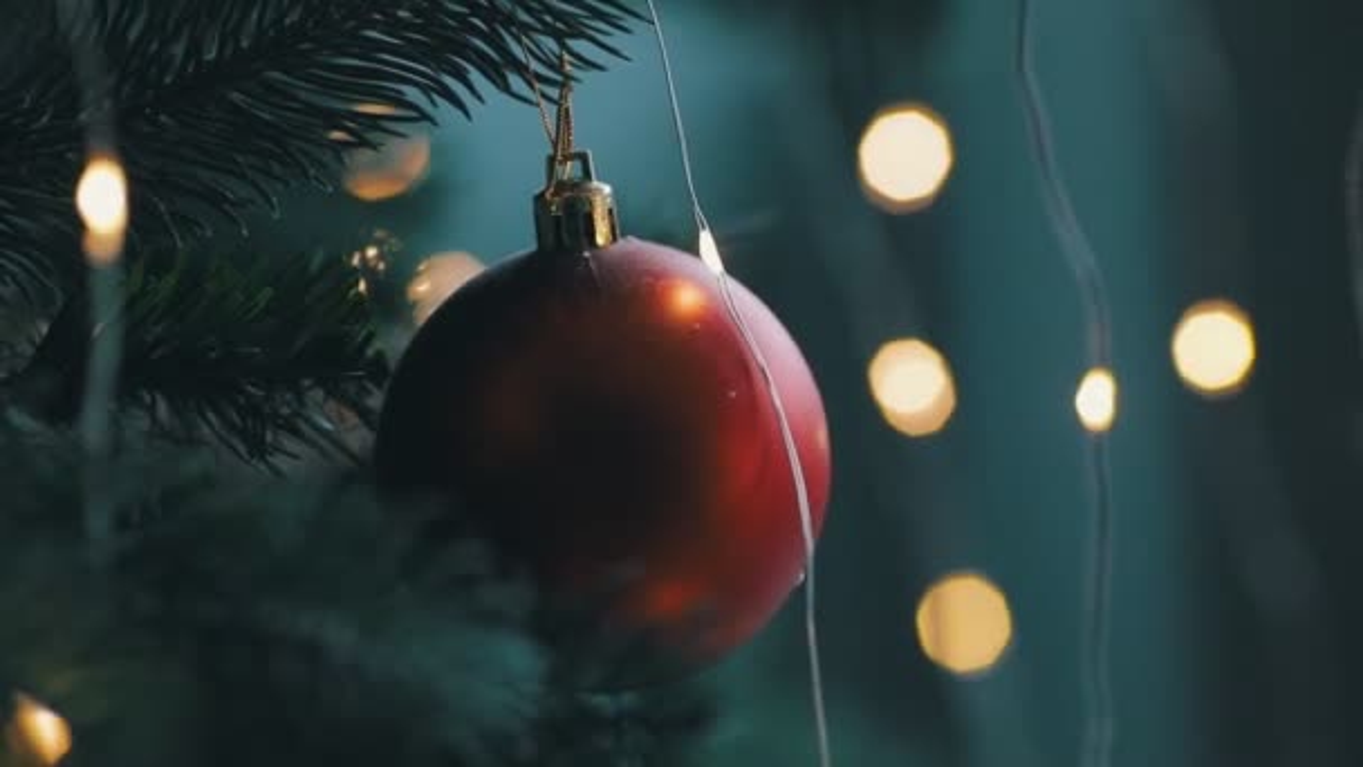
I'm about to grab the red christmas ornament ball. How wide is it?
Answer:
5.8cm
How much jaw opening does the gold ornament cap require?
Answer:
1.0cm
